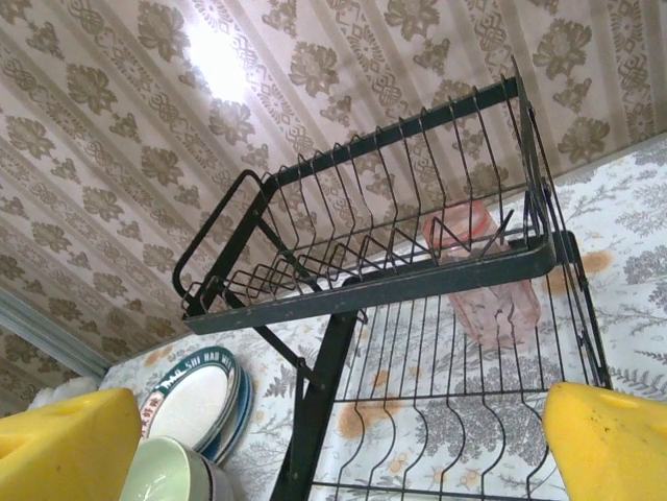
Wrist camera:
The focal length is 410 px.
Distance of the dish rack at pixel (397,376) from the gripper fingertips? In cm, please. 41.3 cm
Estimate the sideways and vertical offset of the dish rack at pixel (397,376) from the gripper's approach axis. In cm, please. right by 7.4 cm and down by 26.8 cm
